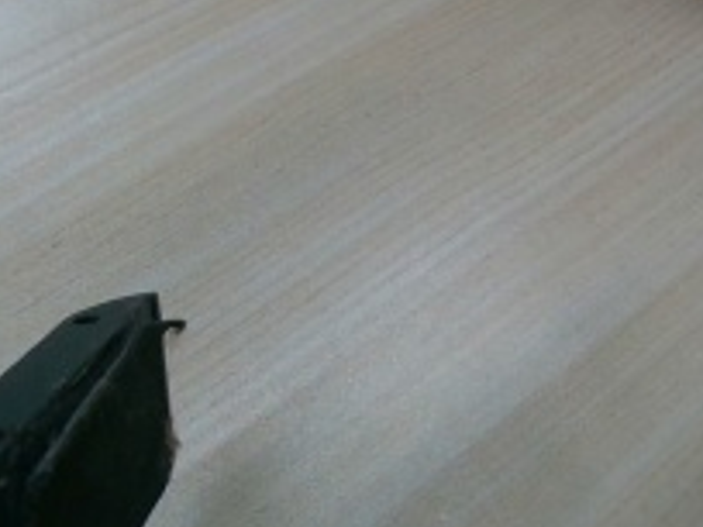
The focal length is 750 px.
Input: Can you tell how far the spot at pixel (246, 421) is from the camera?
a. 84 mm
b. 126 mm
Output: b
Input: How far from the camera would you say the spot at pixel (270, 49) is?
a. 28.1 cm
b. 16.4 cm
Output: b
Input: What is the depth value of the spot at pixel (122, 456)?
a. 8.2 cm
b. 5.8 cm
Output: a
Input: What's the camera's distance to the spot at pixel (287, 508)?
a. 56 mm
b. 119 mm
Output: b
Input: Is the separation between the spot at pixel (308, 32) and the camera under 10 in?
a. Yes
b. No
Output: a
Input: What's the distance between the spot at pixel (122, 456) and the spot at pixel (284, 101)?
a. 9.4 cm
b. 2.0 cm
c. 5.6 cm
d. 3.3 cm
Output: a
